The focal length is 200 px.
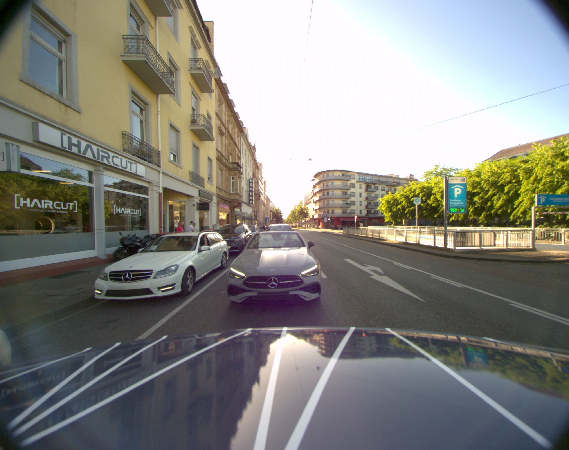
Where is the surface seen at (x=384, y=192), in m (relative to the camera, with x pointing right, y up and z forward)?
(34.68, 12.28, 69.93)

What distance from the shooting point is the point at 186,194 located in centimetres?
1372

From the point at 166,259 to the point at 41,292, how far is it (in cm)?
316

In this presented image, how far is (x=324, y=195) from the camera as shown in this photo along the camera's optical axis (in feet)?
207

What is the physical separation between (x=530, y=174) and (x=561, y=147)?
213 centimetres

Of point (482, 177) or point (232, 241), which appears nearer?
point (232, 241)

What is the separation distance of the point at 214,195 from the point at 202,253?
14.6 m

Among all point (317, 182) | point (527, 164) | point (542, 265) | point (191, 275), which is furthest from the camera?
point (317, 182)

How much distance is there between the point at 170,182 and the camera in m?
11.8

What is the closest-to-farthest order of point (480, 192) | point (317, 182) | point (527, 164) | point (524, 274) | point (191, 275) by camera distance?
point (191, 275)
point (524, 274)
point (527, 164)
point (480, 192)
point (317, 182)

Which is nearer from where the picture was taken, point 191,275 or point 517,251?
point 191,275

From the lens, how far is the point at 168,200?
13988 mm

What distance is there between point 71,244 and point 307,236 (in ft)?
70.7

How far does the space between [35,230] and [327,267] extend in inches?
540

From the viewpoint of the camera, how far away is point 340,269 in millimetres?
7260

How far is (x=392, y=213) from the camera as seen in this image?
32.7 m

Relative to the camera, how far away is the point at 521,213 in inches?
657

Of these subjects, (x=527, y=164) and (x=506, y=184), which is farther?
(x=506, y=184)

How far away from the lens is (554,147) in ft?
48.9

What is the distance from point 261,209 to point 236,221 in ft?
91.0

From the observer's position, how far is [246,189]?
115 ft

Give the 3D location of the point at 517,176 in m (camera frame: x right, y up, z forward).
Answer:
(19.82, 4.30, 17.04)

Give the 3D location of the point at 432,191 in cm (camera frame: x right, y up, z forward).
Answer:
(1966, 470, 2669)
